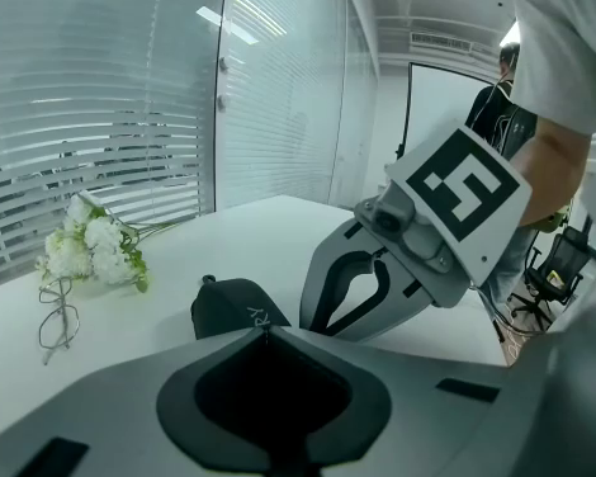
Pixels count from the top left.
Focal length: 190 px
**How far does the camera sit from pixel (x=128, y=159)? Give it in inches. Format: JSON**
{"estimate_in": 9.7}

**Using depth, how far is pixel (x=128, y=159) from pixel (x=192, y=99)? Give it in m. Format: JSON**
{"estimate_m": 0.188}

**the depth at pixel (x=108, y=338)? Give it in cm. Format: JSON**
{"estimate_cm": 11.5}

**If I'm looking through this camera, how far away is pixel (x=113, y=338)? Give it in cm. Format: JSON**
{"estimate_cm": 11.8}

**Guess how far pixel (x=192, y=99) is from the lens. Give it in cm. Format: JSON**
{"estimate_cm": 31.3}

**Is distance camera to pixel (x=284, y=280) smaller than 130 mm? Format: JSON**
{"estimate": false}

